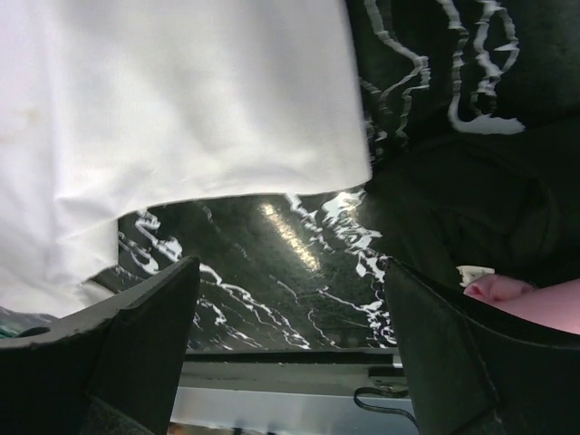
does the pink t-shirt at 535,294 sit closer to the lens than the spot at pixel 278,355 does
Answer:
Yes
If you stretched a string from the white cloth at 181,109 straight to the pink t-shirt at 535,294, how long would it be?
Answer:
Around 6.9 inches
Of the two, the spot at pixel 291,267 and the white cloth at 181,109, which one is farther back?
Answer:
The spot at pixel 291,267
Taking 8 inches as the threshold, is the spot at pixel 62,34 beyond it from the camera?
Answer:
No
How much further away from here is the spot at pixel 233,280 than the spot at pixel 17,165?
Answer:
Around 2.9 inches
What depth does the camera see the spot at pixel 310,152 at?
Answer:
Around 6.4 inches
